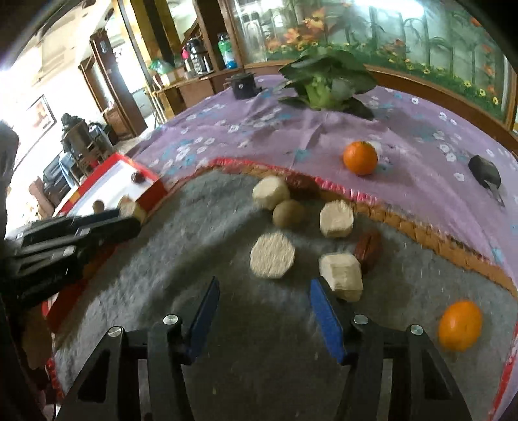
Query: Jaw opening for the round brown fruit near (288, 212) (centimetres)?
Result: 2.4 cm
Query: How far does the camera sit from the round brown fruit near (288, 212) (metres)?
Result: 0.138 m
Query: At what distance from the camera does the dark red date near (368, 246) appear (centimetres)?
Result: 11.4 cm
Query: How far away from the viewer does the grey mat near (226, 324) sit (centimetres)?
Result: 11.8 cm
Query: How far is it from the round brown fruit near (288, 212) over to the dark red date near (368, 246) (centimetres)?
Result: 5.9 cm
